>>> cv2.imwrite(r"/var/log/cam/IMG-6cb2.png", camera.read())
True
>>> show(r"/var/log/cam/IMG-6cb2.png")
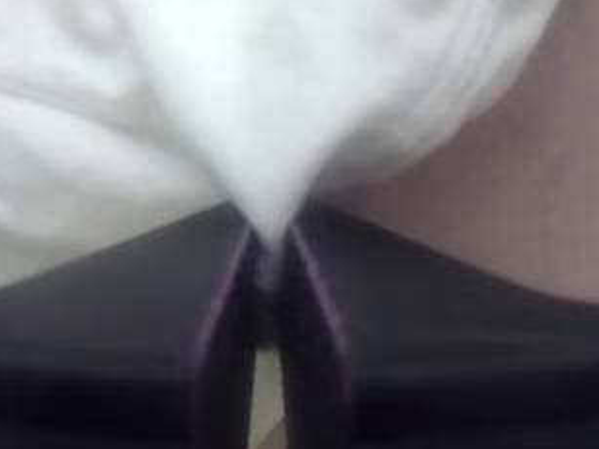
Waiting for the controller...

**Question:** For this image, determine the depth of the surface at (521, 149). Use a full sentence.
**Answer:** The distance from the camera to the surface at (521, 149) is 0.13 m.

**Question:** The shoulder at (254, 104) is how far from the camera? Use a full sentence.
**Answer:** The z-distance from the camera to the shoulder at (254, 104) is 0.10 m.

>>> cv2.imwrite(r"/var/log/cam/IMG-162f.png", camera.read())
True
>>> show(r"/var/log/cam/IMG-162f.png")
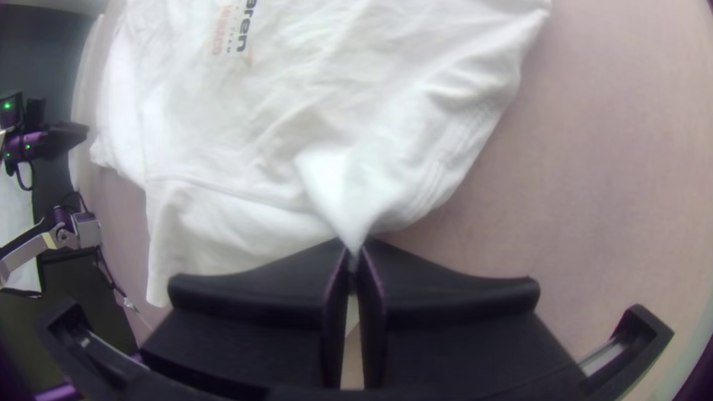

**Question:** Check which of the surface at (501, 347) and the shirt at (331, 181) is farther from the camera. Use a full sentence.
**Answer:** Between the surface at (501, 347) and the shirt at (331, 181), the greater distance from the camera belongs to the shirt at (331, 181).

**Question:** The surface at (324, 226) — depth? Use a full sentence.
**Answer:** The surface at (324, 226) appears at a camera distance of 0.12 m.

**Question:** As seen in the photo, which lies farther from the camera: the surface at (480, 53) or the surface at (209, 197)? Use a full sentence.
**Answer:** Of the surface at (480, 53) and the surface at (209, 197), the one sitting further away is the surface at (209, 197).

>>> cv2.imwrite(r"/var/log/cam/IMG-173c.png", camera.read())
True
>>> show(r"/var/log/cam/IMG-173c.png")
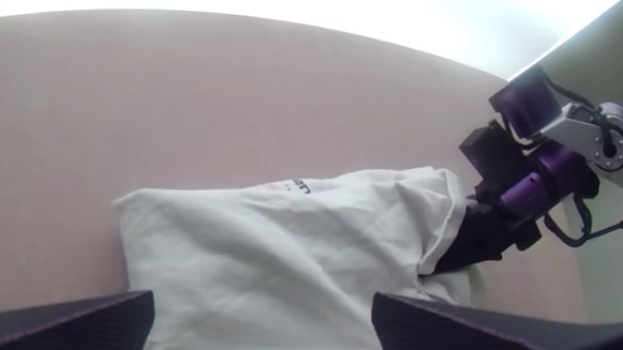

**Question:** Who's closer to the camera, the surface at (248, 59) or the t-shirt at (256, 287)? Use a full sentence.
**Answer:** Of the two, the surface at (248, 59) and the t-shirt at (256, 287), the one nearest the camera is the t-shirt at (256, 287).

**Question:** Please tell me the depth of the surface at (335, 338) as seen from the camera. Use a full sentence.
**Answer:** Along the camera's viewing axis, the surface at (335, 338) is 0.21 m out.

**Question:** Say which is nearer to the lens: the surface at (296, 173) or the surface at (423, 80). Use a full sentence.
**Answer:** Of the two, the surface at (296, 173) and the surface at (423, 80), the one nearest the camera is the surface at (296, 173).

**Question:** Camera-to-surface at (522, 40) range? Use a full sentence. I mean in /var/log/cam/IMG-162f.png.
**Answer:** Seen from the camera, the surface at (522, 40) lies at a depth of 0.08 m.

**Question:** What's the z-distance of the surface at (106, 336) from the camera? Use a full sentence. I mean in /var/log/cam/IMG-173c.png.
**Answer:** The depth of the surface at (106, 336) is 0.07 m.

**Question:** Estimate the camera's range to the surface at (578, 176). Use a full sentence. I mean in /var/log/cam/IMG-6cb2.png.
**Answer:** The distance from the camera to the surface at (578, 176) is 0.13 m.

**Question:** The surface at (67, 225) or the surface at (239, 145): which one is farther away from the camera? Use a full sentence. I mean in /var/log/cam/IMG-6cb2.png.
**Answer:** Given the surface at (67, 225) and the surface at (239, 145), the farther one from the lens is the surface at (67, 225).

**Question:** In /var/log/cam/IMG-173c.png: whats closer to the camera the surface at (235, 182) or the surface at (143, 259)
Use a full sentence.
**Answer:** Comparing the surface at (235, 182) and the surface at (143, 259), the smaller distance from the camera belongs to the surface at (143, 259).

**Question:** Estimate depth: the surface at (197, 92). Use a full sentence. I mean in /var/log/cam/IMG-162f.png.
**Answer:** The surface at (197, 92) sits 0.15 m from the camera.

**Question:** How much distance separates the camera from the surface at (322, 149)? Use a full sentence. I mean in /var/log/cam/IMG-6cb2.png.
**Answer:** The camera is separated from the surface at (322, 149) by 0.10 m.

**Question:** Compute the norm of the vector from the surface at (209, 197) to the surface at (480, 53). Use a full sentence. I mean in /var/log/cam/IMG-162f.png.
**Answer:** Between the surface at (209, 197) and the surface at (480, 53), the distance is 0.16 m.

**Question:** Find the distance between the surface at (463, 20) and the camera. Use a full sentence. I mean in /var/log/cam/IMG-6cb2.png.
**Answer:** The image puts the surface at (463, 20) at a depth of 0.10 m.

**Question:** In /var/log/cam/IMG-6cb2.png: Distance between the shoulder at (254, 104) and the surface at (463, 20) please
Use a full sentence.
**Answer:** As the crow flies, the shoulder at (254, 104) to the surface at (463, 20) is 0.04 m.

